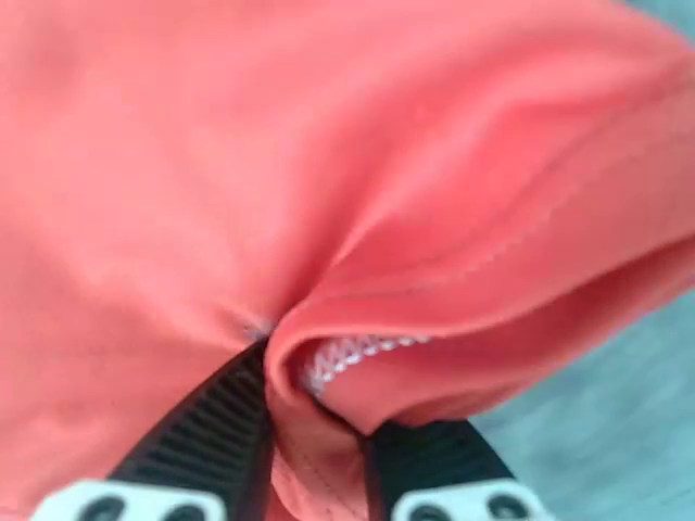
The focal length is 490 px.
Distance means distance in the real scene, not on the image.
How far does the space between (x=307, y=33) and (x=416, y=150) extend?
31 millimetres

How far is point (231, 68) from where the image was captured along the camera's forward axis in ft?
0.32

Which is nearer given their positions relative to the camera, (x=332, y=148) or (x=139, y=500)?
(x=139, y=500)

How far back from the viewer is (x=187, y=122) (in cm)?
10.2

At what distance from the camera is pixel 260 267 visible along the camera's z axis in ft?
0.37

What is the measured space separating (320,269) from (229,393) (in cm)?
3.3

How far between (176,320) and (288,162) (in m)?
0.05

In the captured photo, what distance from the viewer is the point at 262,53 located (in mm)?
96

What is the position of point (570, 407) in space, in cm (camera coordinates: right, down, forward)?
(5.6, 3.8, 12.9)

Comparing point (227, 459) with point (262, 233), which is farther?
point (262, 233)

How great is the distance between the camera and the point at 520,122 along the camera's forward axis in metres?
0.10

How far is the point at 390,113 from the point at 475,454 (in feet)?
0.22

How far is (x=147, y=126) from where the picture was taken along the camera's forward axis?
103 millimetres

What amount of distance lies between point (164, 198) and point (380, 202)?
0.157 feet

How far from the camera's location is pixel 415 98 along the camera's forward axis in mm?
98

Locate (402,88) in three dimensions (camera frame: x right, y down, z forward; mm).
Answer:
(9, -34, 97)

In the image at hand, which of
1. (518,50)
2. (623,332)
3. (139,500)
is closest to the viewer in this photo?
(139,500)

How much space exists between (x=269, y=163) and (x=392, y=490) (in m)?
0.07

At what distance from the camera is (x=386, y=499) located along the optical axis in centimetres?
7.9

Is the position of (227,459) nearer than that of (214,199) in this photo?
Yes

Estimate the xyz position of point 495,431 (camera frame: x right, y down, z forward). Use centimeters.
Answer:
(3.8, 4.7, 13.4)

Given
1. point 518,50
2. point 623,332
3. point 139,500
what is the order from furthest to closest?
point 623,332
point 518,50
point 139,500

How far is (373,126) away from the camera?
0.10 m
